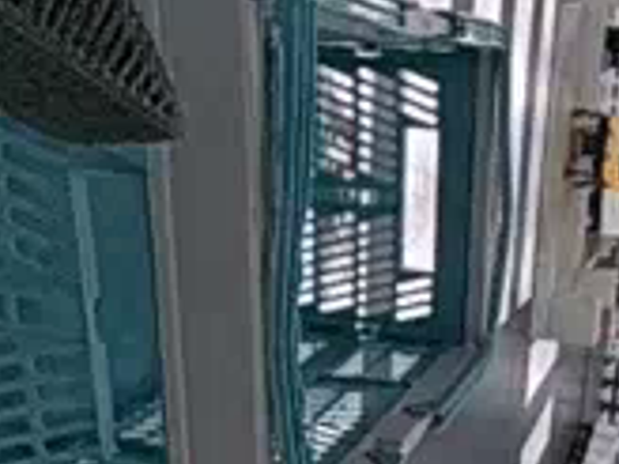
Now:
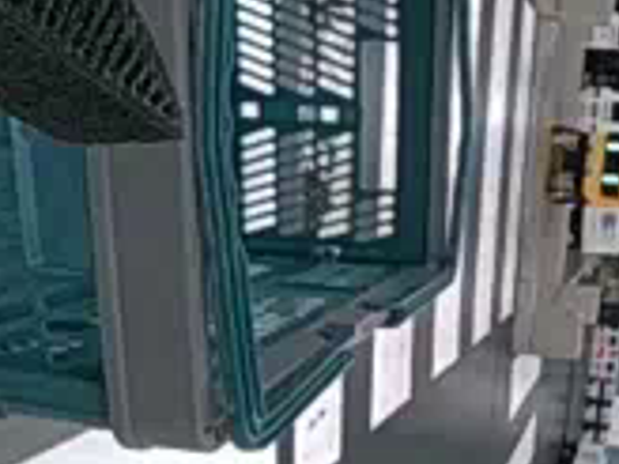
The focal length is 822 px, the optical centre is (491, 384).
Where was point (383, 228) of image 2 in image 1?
[422, 308]
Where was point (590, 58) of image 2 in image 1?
[611, 37]
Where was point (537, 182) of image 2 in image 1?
[557, 167]
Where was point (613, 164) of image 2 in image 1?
out of view
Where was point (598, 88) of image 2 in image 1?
out of view
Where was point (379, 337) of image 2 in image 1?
hidden
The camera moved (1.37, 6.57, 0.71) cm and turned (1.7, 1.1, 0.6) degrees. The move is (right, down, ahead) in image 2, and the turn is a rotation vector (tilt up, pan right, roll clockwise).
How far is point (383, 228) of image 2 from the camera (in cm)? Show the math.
In image 1: (422, 308)
Lens distortion: small
Corrected for the turn = (422, 308) rotated by (-1.7, -1.1, -0.6) degrees = (406, 333)
Shift in y = 333 − 228 = 105 px
Pixels from centre = 333 − 384 = -51 px
Depth = (focal length × move down − pixels from centre × move ahead) ÷ shift = (822 × 6.57 − (-51) × 0.71) ÷ 105 = (5400.54 − (-36.21)) ÷ 105 = 5436.75 ÷ 105 = 51.8 cm
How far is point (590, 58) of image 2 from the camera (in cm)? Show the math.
In image 1: (611, 37)
Lens distortion: small
Corrected for the turn = (611, 37) rotated by (-1.7, -1.1, -0.6) degrees = (590, 65)
Shift in y = 65 − 58 = 7 px, too small to triangulate
Depth ≈ 838.1 cm
